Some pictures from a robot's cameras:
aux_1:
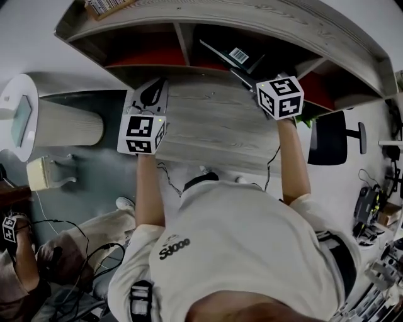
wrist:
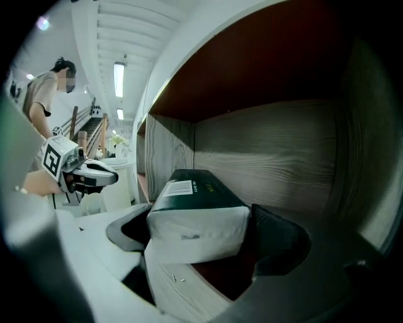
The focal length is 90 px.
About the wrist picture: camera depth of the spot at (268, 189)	0.132m
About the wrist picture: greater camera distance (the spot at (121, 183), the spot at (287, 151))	The spot at (121, 183)
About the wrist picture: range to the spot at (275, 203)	0.123m
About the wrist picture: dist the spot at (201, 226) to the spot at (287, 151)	0.148m
